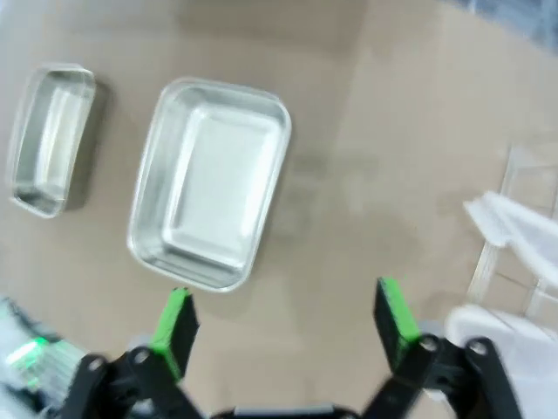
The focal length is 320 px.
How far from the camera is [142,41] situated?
0.333 meters

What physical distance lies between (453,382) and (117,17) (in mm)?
501

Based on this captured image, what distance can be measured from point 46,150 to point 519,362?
0.634 meters

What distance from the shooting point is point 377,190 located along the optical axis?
308mm

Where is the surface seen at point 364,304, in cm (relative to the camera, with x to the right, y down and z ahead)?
(8.9, 9.3, 31.8)

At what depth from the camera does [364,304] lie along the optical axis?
1.043 feet

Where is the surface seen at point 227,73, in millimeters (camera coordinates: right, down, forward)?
(-56, -155, 321)

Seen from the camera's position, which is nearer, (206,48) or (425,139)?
(425,139)

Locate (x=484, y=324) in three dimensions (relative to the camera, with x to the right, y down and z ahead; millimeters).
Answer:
(201, 106, 253)

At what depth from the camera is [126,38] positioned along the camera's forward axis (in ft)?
1.103

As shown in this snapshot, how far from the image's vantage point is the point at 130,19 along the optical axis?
13.16 inches

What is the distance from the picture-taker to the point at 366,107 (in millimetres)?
303

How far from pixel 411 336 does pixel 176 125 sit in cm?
30.2

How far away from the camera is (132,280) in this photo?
1.164 ft

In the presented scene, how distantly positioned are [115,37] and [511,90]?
1.640 ft

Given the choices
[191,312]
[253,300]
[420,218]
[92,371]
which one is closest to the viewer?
[92,371]

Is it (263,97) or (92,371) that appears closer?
(92,371)

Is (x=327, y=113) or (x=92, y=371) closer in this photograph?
(x=92, y=371)

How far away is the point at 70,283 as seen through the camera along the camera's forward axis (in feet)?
1.222

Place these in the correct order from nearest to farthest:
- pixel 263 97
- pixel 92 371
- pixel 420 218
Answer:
pixel 92 371 → pixel 263 97 → pixel 420 218

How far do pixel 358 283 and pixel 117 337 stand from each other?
1.044 ft

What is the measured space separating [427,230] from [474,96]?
15.8 cm

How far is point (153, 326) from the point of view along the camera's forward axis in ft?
1.169
